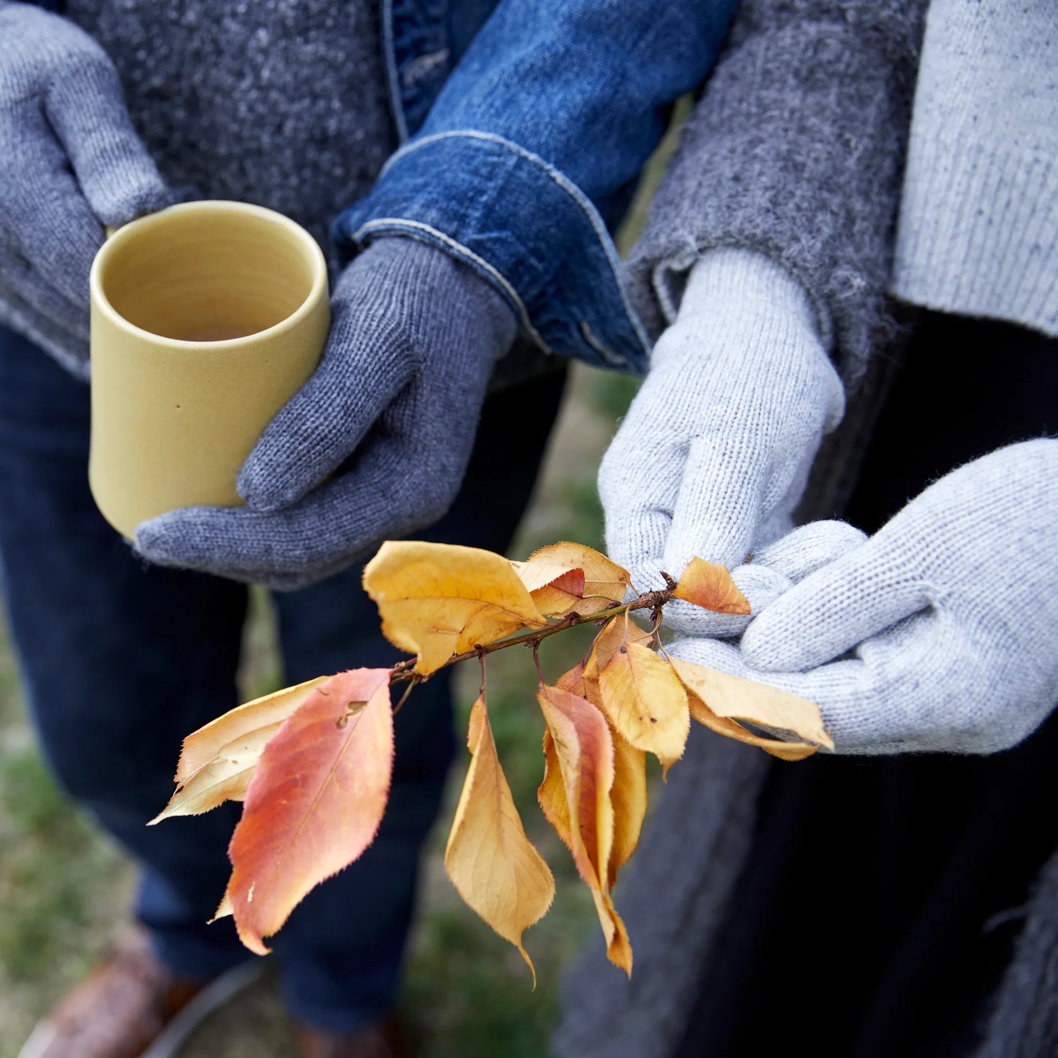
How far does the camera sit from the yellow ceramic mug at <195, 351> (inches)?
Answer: Roughly 19.1 in.
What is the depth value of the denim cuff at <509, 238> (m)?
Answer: Roughly 0.547 m.
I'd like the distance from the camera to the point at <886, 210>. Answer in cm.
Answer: Roughly 55.0 cm.
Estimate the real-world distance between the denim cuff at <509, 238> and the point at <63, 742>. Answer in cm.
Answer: Roughly 34.1 cm.
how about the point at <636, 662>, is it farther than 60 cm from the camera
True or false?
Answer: False.
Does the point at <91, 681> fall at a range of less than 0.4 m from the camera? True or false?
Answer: False.
